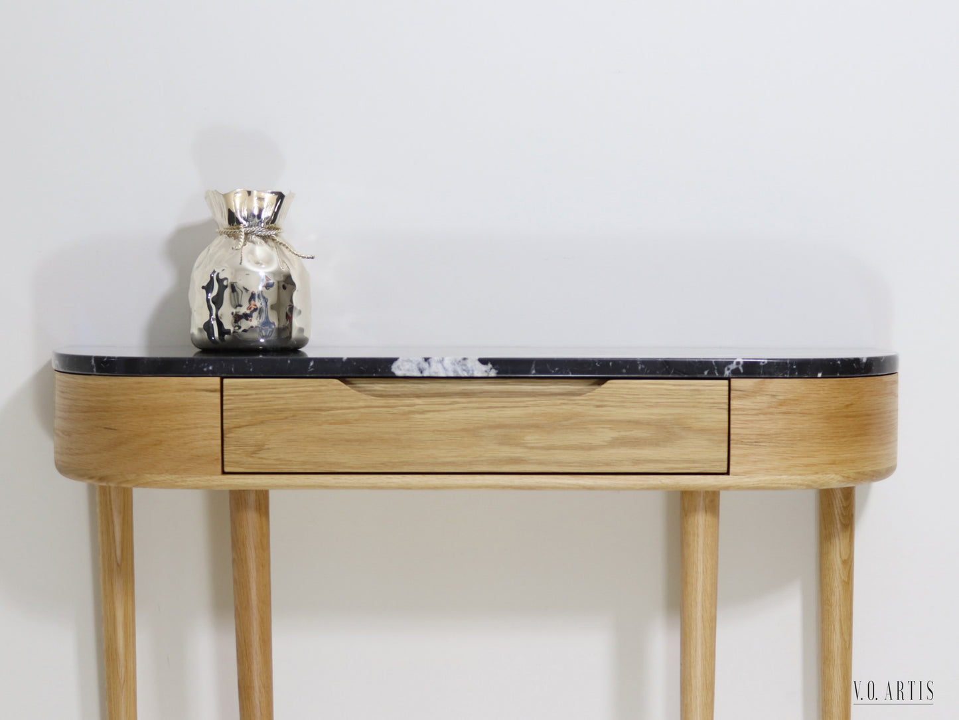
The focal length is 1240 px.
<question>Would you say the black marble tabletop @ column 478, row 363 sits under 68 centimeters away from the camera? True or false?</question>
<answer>False</answer>
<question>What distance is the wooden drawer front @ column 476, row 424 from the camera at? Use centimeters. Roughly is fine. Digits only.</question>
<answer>140</answer>
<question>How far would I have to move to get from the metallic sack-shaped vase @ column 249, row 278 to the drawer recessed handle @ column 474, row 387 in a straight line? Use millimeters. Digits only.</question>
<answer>333</answer>
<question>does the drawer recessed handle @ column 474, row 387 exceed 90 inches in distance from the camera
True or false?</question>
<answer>False</answer>
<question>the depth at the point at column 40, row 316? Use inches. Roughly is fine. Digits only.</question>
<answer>68</answer>
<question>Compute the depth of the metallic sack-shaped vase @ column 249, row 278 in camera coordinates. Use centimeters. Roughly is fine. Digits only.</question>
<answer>153</answer>
